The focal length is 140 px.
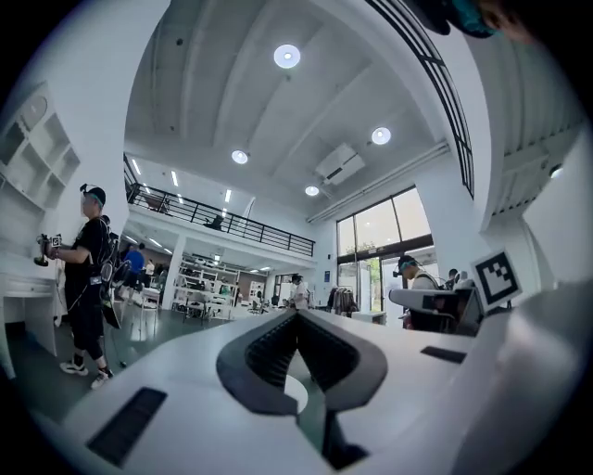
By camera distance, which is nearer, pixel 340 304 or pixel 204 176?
pixel 340 304

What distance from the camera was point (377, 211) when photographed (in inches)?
171.04

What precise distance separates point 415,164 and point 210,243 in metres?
6.552

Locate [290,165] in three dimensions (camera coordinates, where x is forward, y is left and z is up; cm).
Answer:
(506.3, 14.8, 292.2)

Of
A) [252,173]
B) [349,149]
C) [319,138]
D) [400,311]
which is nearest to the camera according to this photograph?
[400,311]

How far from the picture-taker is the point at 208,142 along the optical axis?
4.276m

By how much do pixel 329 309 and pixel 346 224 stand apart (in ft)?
10.708

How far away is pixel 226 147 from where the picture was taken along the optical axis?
4.556 metres

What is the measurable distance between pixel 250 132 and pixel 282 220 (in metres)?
3.760

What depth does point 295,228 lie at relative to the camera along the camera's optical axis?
634.3cm

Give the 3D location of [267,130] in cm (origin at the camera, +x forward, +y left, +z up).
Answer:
(392.5, 90.1, 368.9)

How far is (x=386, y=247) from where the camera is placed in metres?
3.759

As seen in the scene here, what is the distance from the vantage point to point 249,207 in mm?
6221

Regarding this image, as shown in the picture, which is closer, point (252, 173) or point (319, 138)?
point (319, 138)

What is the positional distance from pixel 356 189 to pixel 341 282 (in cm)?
336.0

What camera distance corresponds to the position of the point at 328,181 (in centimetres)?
454.7

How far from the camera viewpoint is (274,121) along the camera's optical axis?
11.892 ft

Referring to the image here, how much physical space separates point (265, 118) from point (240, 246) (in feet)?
14.050

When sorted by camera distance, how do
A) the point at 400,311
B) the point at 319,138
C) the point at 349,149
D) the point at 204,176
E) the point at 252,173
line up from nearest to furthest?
the point at 400,311 → the point at 349,149 → the point at 319,138 → the point at 204,176 → the point at 252,173

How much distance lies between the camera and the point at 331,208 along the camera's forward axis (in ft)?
17.836

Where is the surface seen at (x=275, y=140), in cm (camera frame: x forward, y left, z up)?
(425.6, 65.0, 349.6)

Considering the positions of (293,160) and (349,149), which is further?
(293,160)

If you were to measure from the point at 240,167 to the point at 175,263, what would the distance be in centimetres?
431.1
